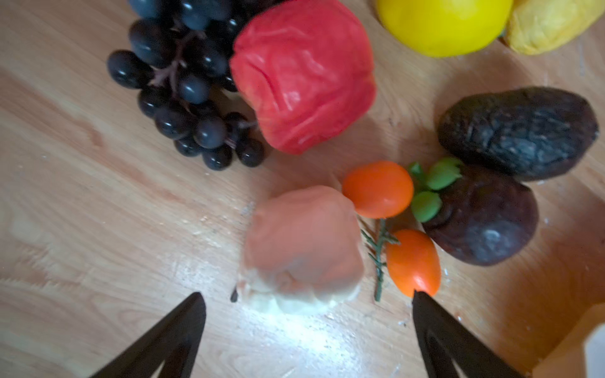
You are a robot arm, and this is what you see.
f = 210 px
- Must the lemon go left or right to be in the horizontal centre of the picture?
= left
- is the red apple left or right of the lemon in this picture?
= left
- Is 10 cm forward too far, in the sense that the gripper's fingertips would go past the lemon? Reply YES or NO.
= YES
